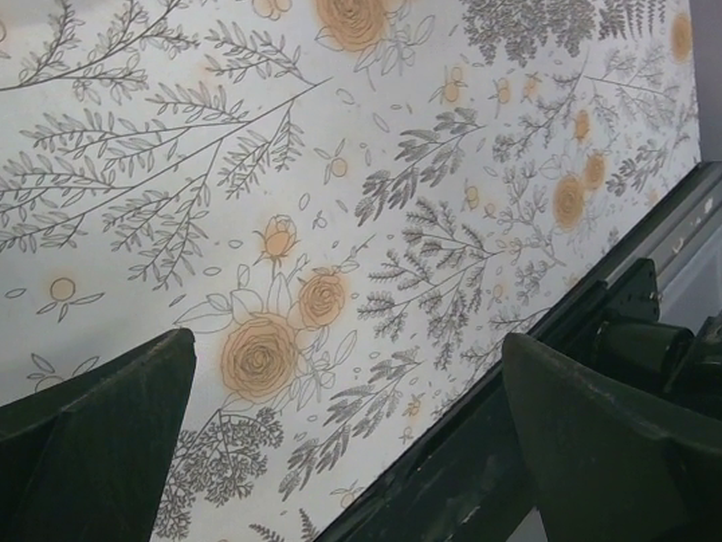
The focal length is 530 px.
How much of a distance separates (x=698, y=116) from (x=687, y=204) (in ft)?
0.344

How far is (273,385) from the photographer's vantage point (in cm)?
24.7

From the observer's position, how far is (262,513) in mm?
252

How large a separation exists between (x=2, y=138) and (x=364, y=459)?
22.5 centimetres

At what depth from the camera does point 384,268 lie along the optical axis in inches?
11.11

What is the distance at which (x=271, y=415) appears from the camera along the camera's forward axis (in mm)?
249

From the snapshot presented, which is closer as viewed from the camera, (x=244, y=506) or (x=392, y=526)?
(x=244, y=506)

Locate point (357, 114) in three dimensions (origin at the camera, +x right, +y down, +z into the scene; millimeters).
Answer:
(-2, -77, 260)

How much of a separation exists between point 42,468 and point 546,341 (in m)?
0.359

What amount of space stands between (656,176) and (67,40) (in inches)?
18.28

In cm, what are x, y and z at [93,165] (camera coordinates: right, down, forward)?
(-9.7, -3.8, 18.9)

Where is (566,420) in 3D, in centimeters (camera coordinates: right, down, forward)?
(4.1, 3.0, 10.5)

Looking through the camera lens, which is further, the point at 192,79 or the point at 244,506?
the point at 244,506

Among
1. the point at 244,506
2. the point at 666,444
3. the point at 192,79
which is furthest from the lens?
the point at 244,506

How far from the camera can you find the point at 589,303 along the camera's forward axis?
16.41 inches

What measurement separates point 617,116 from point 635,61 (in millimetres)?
49

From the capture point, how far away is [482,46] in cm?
30.9

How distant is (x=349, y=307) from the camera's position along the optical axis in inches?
10.65

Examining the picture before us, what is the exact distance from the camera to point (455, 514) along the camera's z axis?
0.347m

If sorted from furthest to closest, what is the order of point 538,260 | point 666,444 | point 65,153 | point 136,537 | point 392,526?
1. point 538,260
2. point 392,526
3. point 65,153
4. point 136,537
5. point 666,444

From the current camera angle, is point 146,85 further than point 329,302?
No

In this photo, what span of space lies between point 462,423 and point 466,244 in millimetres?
116

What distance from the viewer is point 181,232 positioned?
0.212 meters
